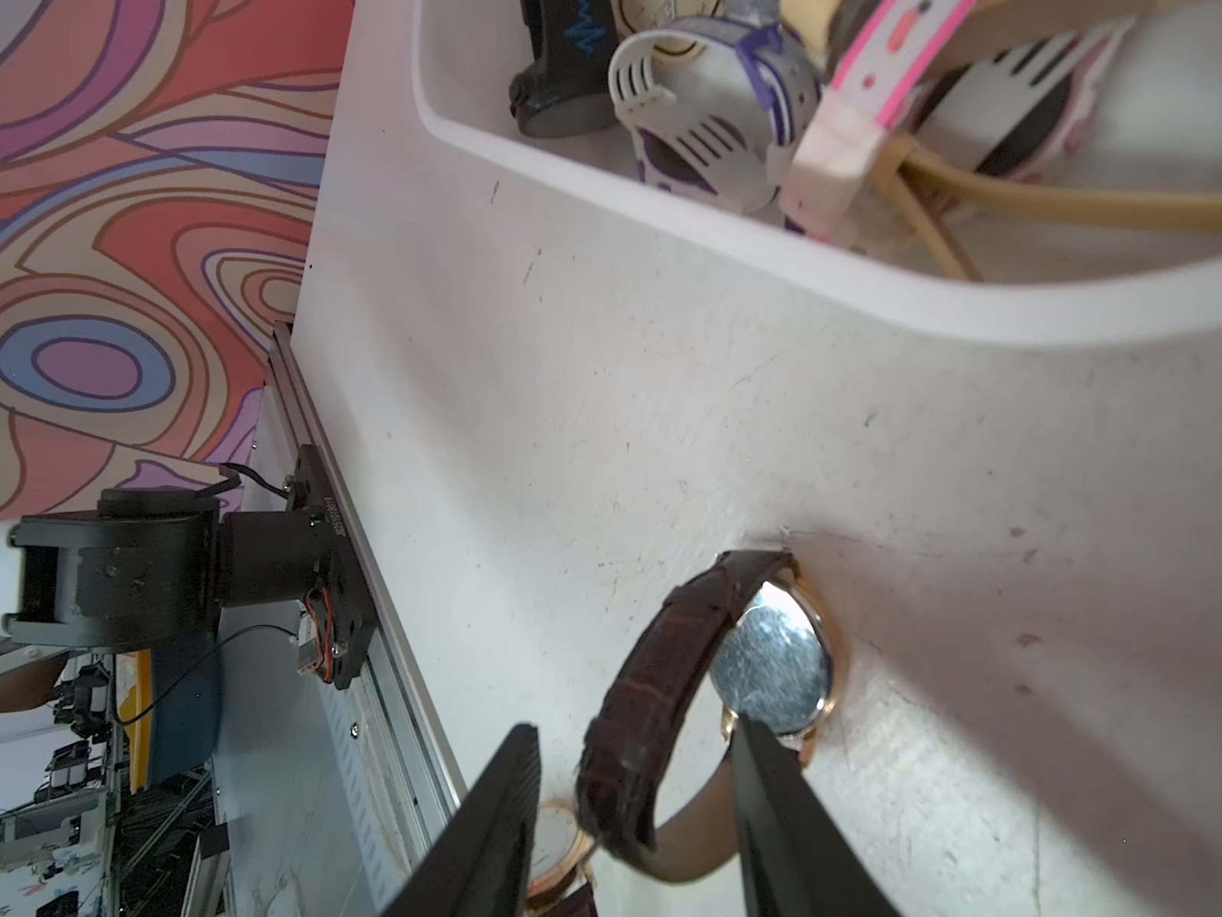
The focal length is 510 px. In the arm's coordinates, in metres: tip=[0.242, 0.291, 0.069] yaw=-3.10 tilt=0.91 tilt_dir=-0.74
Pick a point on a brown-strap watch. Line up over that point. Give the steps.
Brown-strap watch: pixel (776, 666)
Going straight down, the gripper lands at: (648, 750)
Offset right in the image ~ -0.001 m
Offset up in the image ~ 0.005 m
Image right, in the arm's axes = (cos(yaw), sin(yaw)) = (cos(-3.10), sin(-3.10)) = (-0.999, -0.042)
Image up, in the arm's axes = (-sin(yaw), cos(yaw)) = (0.042, -0.999)
Move = offset right * image right + offset up * image up = -0.001 * (-0.999, -0.042) + 0.005 * (0.042, -0.999) = (0.001, -0.005) m
Goal = tip + move = (0.242, 0.291) + (0.001, -0.005) = (0.243, 0.286) m
Length of the move = sqrt(0.001**2 + (-0.005)**2) = 0.005 m
Lined up before the move (within 0.02 m)? 0.005 < 0.02, so yes
